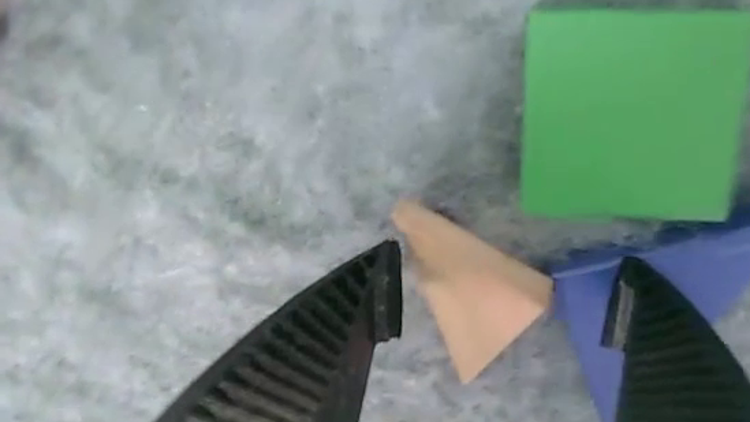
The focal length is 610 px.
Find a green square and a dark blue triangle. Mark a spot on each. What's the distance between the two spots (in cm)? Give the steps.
Green square: at (635, 92), depth ≈ 9.4 cm
Dark blue triangle: at (712, 261), depth ≈ 11.3 cm
Offset in the image plane ≈ 3.5 cm
Depth offset = 11.3 − 9.4 = 1.9 cm
Straight-line distance = √(offset in the image plane² + depth offset²) = √(3.5² + 1.9²) = 4.0 cm
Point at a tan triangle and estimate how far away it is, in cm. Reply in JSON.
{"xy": [484, 297], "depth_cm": 12.4}
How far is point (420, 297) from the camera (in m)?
0.130
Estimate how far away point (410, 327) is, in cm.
13.5
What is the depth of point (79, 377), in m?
0.151
